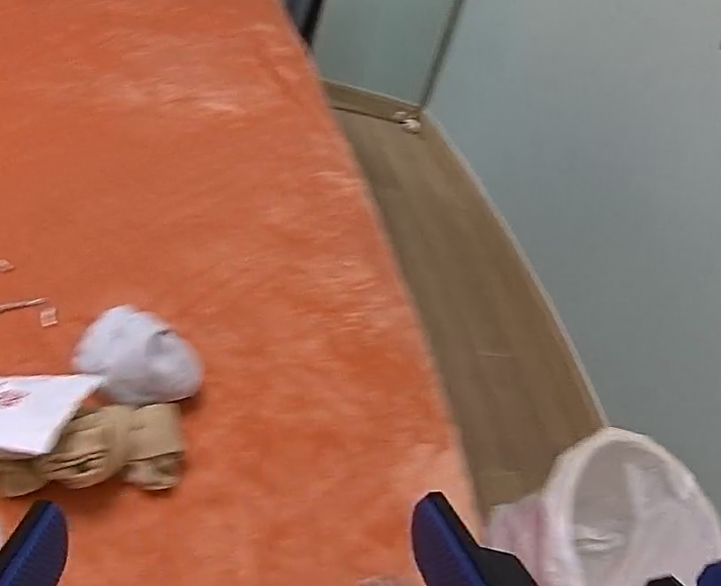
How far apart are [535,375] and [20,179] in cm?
119.5

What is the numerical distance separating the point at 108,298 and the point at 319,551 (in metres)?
0.226

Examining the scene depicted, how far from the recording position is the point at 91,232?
1.295 ft

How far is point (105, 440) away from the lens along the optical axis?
245mm

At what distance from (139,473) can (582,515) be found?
17.60 inches

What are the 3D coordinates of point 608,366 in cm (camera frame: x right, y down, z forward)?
(60.3, 15.6, 120.4)

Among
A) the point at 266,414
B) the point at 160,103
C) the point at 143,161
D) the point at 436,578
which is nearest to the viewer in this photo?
the point at 436,578

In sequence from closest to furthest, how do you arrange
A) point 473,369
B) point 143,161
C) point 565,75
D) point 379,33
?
point 143,161 → point 473,369 → point 565,75 → point 379,33

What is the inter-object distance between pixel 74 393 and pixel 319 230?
0.299 metres

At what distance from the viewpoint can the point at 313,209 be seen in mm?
523

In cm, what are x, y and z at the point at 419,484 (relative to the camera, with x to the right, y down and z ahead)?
(4.4, 12.7, 35.1)

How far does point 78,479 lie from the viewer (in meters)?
0.233

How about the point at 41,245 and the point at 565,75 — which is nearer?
the point at 41,245

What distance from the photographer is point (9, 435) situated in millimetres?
208

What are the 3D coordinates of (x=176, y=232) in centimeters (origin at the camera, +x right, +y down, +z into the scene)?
(-15.0, -5.2, 42.9)

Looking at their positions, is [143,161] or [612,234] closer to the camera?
[143,161]

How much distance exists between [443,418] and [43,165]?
16.38 inches

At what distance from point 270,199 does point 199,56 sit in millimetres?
351

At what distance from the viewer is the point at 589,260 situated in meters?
1.296

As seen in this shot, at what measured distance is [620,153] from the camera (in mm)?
1213

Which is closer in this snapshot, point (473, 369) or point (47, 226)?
point (47, 226)

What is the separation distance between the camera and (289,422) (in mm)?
344

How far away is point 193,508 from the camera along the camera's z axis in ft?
0.911
